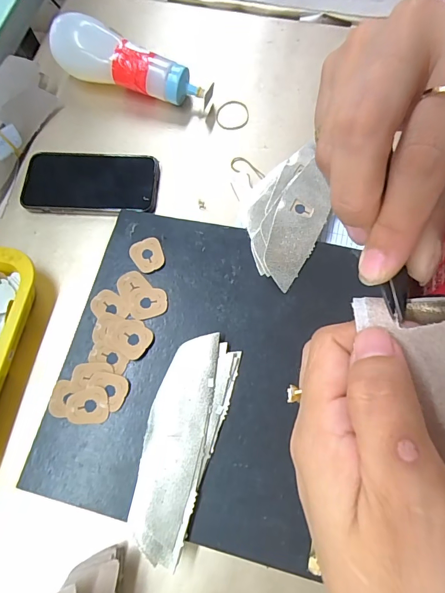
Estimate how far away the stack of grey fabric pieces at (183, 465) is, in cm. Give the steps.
Opposite edges: (216, 332), (143, 556)
True size across the line of sight ≈ 21.4 cm
Apparent size = sqrt((216 - 143)^2 + (556 - 332)^2) = 236 px
Focal length ≈ 380 px
Distance = focal length * true size / apparent size = 380 * 21.4 / 236 = 34.5 cm
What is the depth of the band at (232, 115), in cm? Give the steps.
Opposite edges: (215, 116), (249, 116)
True size across the line of sight ≈ 4.5 cm
Apparent size = 249 - 215 = 34 px
Distance = focal length * true size / apparent size = 380 * 4.5 / 34 = 50.3 cm
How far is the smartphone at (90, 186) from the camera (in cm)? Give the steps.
Opposite edges: (23, 182), (158, 187)
True size across the line of sight ≈ 16.6 cm
Apparent size = sqrt((158 - 23)^2 + (187 - 182)^2) = 135 px
Distance = focal length * true size / apparent size = 380 * 16.6 / 135 = 46.7 cm
